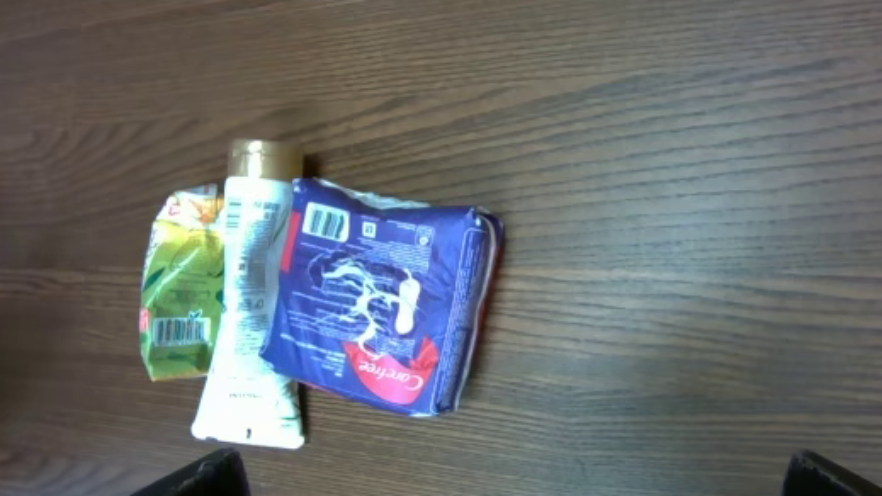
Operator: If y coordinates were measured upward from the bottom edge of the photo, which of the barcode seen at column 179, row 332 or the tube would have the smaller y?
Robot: the tube
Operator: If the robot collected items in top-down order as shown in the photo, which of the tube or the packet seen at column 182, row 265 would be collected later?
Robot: the tube
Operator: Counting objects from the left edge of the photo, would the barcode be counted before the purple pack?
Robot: yes
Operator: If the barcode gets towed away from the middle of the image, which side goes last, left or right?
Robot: right
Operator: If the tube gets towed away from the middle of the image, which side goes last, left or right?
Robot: right
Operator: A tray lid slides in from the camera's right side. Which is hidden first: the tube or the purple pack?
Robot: the purple pack
